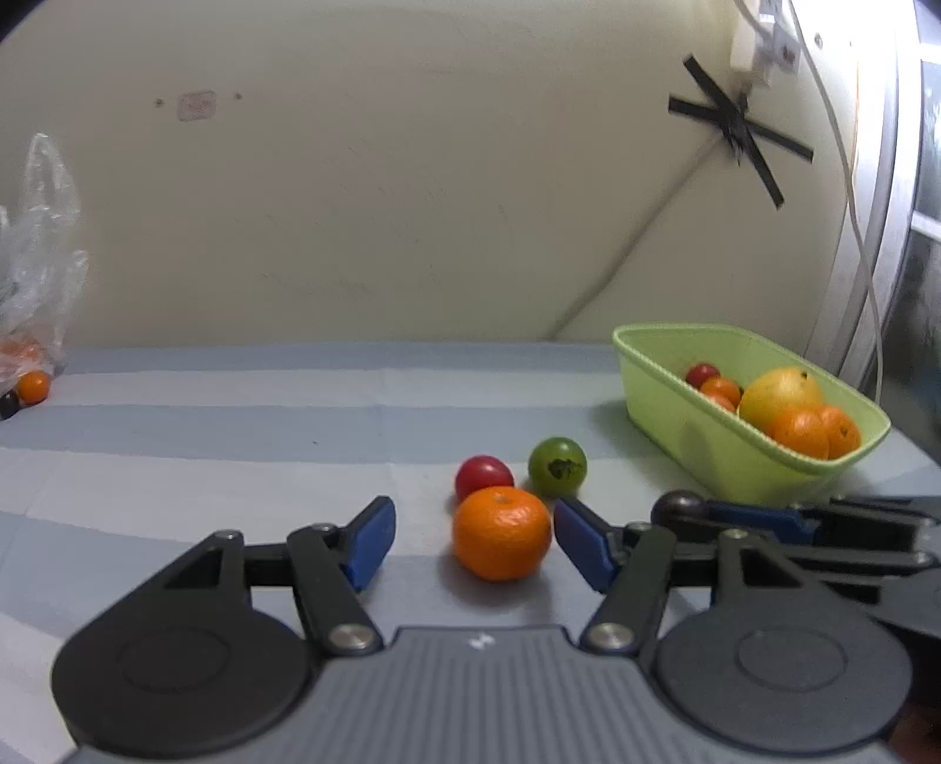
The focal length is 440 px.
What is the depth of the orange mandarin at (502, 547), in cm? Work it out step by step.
Real span ≈ 3.6 cm
Endpoints: (502, 486), (502, 582)
Span in the image = 582 − 486 = 96 px
Depth = focal length × real span / span in the image = 440 × 3.6 / 96 = 16.5 cm
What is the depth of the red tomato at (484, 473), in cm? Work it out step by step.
Real span ≈ 2.4 cm
Endpoints: (455, 483), (507, 466)
Span in the image = √((507 − 455)² + (483 − 466)²) = 55 px
Depth = focal length × real span / span in the image = 440 × 2.4 / 55 = 19.2 cm
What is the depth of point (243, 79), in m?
0.24
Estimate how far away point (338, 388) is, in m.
0.29
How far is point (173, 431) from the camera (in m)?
0.22
